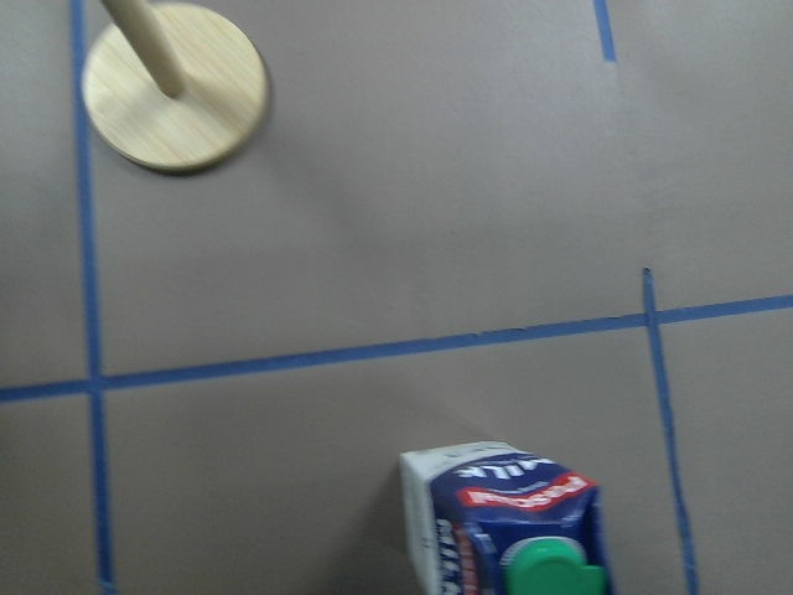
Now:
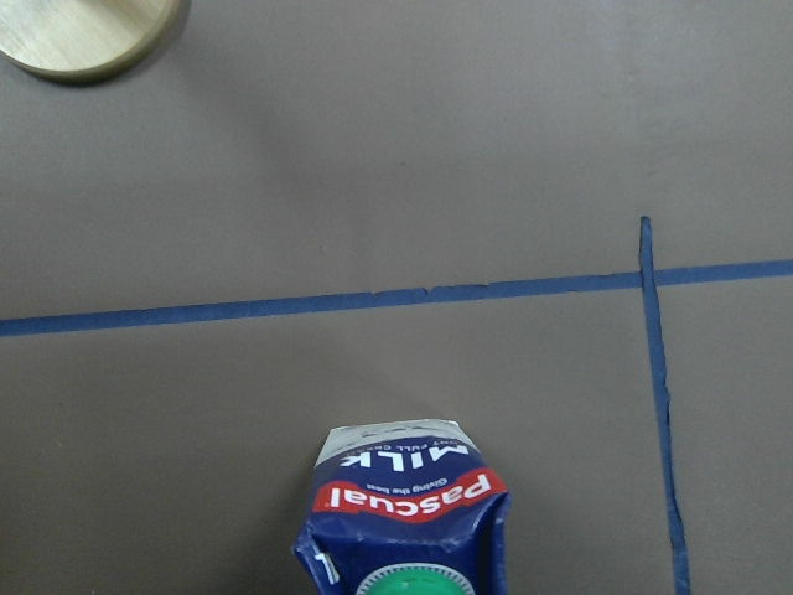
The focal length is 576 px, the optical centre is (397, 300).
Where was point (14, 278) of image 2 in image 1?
[133, 337]
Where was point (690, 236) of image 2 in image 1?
[682, 284]
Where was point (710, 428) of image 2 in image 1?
[706, 437]
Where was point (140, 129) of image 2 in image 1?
[236, 210]
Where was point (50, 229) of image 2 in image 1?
[163, 296]
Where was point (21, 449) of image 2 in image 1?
[144, 481]
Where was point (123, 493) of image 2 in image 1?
[232, 514]
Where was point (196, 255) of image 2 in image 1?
[286, 313]
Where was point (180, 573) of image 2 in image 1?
[282, 579]
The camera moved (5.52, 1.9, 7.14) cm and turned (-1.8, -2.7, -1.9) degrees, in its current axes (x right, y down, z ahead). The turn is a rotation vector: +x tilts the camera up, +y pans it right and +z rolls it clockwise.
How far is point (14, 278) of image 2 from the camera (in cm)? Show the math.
Match in image 1: (133, 337)
Lens distortion: small
With the camera's turn undone = (133, 337) rotated by (1.8, 2.7, 1.9) degrees = (165, 310)
Parallax in x = 165 - 14 = 151 px
Pixels from centre = 165 - 397 = -232 px
Depth = (focal length · move right - pixels from centre · move ahead) / parallax = (576 · 5.52 - (-232) · 7.14) / 151 = (3179.52 - (-1656.48)) / 151 = 4836 / 151 = 32.0 cm
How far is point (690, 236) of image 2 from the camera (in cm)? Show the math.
Match in image 1: (682, 284)
Lens distortion: small
With the camera's turn undone = (682, 284) rotated by (1.8, 2.7, 1.9) degrees = (718, 275)
Parallax in y = 275 - 236 = 39 px
Pixels from centre = 275 - 300 = -25 px
Depth = (focal length · move down - pixels from centre · move ahead) / parallax = (576 · 1.9 - (-25) · 7.14) / 39 = (1094.4 - (-178.5)) / 39 = 1272.9 / 39 = 32.6 cm
